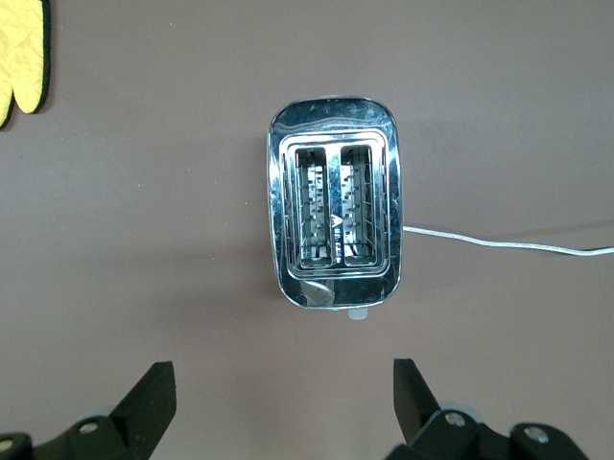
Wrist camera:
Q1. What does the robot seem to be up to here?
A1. Possibly approaching a toaster

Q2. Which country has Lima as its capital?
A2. Peru

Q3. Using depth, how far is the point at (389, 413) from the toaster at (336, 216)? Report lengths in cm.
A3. Around 41.7 centimetres.

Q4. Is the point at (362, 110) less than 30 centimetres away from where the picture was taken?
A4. No

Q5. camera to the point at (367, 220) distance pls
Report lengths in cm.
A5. I'd estimate 44.4 centimetres.

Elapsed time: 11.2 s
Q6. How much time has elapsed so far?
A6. The elapsed time is 11.2 seconds.

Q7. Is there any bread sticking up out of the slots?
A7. No

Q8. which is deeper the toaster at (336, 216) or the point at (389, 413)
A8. That would be the point at (389, 413).

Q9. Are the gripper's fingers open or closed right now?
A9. Open

